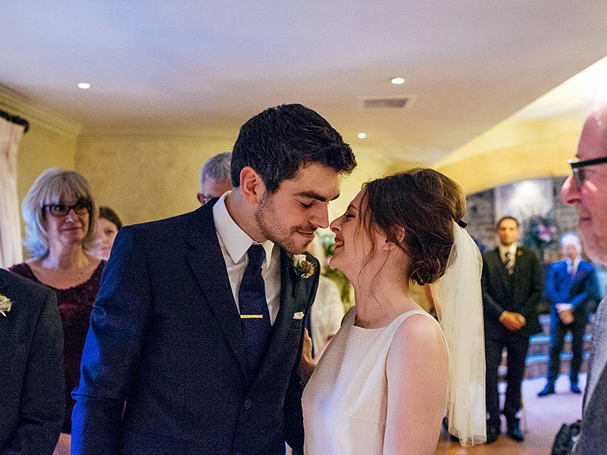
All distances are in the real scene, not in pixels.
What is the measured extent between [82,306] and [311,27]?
2497 mm

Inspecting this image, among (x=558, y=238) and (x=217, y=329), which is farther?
(x=558, y=238)

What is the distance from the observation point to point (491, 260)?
5.28m

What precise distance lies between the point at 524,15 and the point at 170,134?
204 inches

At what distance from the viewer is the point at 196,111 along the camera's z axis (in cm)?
655

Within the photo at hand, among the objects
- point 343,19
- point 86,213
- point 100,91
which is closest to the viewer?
point 86,213

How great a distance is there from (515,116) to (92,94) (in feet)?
23.8

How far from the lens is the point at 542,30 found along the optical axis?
4148 millimetres

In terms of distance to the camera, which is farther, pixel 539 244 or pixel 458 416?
pixel 539 244

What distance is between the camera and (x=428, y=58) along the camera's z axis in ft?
15.5

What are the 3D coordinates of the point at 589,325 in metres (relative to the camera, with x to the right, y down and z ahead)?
(5.91, 2.03, 11.27)

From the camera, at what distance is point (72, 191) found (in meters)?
2.93

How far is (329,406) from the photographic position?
68.4 inches

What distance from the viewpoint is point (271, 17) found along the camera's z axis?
384 cm

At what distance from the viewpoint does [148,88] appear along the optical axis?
5.59m

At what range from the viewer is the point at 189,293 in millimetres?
1599

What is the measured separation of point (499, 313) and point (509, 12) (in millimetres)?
2653

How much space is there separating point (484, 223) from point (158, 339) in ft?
41.5

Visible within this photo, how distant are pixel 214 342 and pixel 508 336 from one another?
168 inches

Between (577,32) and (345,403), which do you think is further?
(577,32)

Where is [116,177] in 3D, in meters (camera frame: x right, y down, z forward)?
(-2.54, -0.68, 7.61)

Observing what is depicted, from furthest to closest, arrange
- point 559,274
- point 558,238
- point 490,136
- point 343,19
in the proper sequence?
point 558,238, point 490,136, point 559,274, point 343,19

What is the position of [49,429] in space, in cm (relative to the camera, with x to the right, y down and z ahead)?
(-81, 65, 181)
